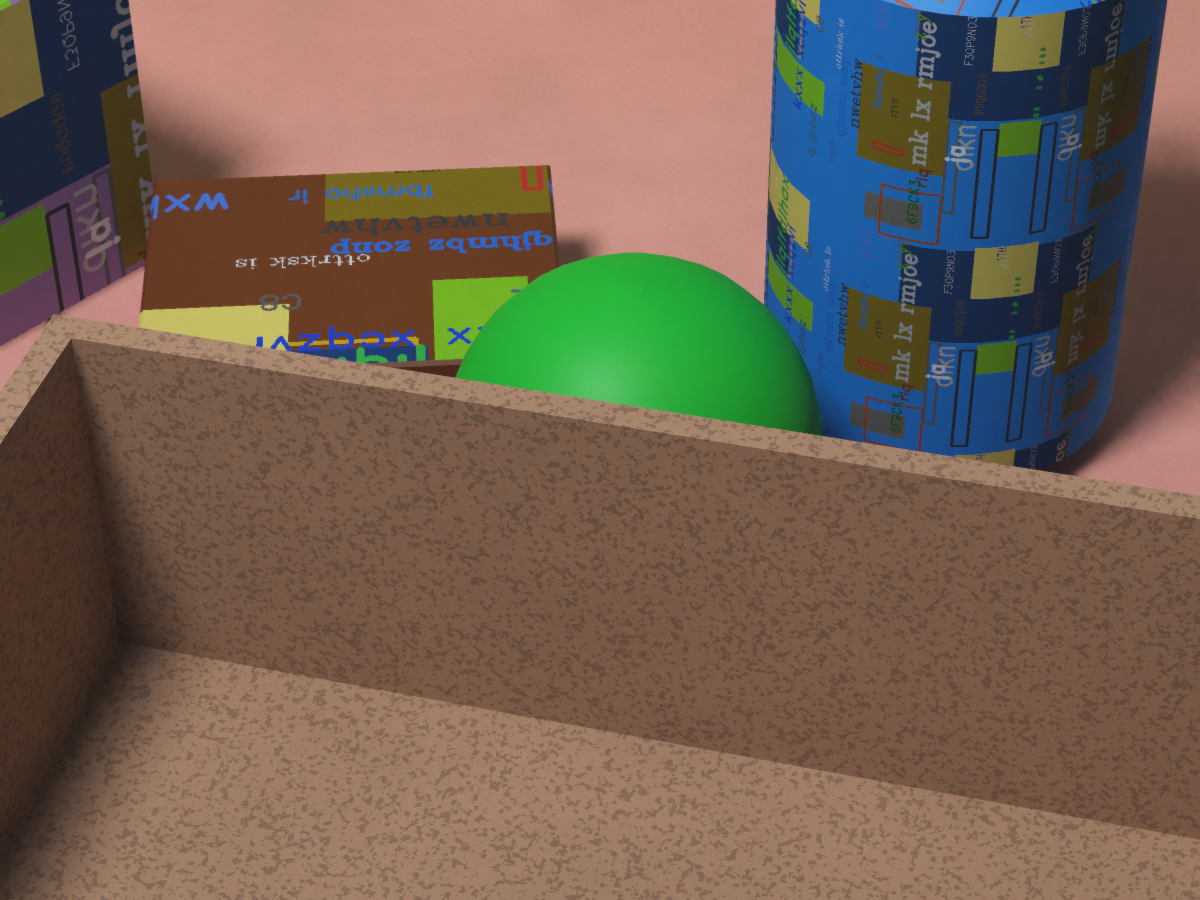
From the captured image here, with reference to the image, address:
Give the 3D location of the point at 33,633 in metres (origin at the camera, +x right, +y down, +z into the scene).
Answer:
(-0.098, 0.032, 0.486)

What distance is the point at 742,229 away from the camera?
638 mm

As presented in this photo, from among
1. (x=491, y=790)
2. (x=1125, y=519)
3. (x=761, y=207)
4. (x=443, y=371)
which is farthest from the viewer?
(x=761, y=207)

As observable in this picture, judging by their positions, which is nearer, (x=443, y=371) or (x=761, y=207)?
(x=443, y=371)

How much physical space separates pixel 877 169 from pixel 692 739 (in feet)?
0.361

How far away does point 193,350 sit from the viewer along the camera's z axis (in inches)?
18.85

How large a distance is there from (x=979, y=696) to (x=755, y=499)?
0.177ft

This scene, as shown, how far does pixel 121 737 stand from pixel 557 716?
3.12 inches

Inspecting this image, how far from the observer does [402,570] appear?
0.496m

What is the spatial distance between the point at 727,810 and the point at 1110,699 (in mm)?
70

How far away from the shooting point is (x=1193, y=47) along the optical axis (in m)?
0.697

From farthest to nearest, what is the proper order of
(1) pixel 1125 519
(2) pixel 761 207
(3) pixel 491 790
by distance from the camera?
(2) pixel 761 207 → (3) pixel 491 790 → (1) pixel 1125 519

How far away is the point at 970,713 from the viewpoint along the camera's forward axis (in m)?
0.483

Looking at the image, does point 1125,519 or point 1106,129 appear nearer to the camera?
point 1125,519

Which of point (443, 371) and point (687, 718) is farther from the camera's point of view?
point (443, 371)

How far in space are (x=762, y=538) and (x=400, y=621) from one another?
74 mm

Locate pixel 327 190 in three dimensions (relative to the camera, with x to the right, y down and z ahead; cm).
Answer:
(-5.9, -5.6, 60.0)

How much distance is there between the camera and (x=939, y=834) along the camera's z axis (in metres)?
0.489

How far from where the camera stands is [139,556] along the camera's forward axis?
1.678 ft

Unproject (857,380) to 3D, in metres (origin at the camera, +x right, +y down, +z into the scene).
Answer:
(0.050, -0.014, 0.547)

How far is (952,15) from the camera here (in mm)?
489

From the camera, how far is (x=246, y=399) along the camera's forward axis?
1.576ft
